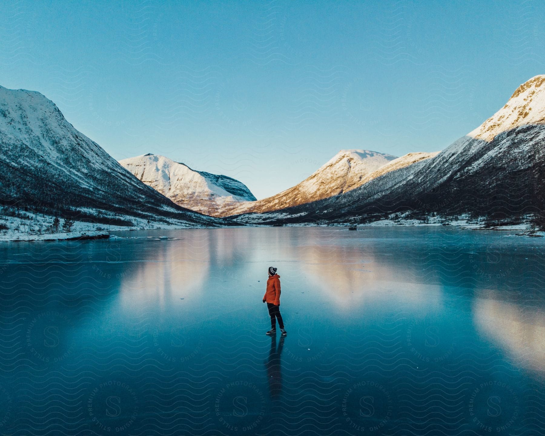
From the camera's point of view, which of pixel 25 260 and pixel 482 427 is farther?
pixel 25 260

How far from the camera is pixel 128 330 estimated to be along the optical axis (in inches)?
373

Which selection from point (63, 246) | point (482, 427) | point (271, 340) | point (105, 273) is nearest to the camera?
point (482, 427)

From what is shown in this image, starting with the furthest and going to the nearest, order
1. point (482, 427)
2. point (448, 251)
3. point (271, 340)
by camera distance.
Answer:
point (448, 251)
point (271, 340)
point (482, 427)

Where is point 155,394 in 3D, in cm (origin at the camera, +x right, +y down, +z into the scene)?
(-222, 336, 601)

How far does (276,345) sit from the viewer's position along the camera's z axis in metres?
8.44

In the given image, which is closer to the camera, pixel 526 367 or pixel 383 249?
pixel 526 367

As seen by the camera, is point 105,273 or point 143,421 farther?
point 105,273

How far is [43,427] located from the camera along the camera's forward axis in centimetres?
517

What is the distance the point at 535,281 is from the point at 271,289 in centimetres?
1414

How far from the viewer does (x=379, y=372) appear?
22.3 ft

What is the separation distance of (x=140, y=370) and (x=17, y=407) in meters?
2.13

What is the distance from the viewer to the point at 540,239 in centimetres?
4000

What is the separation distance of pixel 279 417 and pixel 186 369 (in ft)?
8.57

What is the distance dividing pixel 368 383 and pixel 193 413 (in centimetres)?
339

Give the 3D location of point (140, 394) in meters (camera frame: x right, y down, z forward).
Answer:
(-2.51, 3.37, 6.03)

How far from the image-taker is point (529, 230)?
53.4 m

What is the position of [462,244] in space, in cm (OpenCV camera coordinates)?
(2184, 305, 3638)

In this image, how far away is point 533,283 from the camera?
14867 millimetres

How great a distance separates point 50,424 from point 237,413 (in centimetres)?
310

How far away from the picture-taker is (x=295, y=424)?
5.14m

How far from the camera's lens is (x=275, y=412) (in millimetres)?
5379

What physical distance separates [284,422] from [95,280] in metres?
16.3
